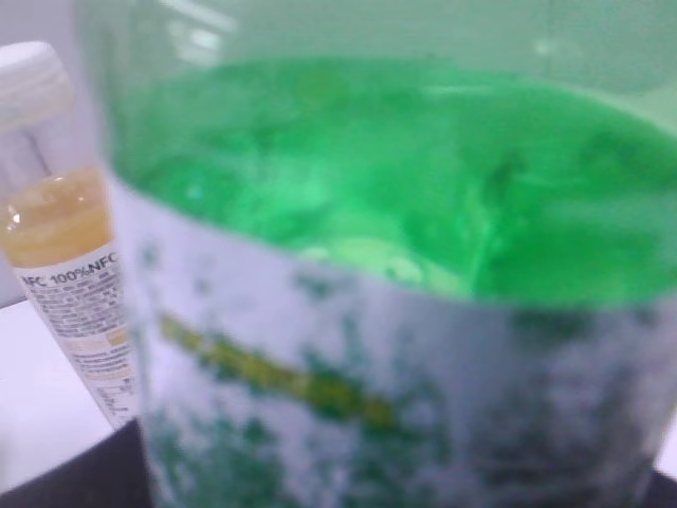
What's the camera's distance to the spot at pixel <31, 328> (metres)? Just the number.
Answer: 0.318
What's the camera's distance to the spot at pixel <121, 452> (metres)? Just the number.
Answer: 0.073
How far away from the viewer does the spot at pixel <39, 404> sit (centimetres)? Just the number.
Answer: 26.4
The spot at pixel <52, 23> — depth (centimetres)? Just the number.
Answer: 30.0
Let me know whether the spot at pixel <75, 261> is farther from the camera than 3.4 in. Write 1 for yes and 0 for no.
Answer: 1
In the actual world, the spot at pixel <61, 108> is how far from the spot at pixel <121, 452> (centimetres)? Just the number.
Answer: 13.4
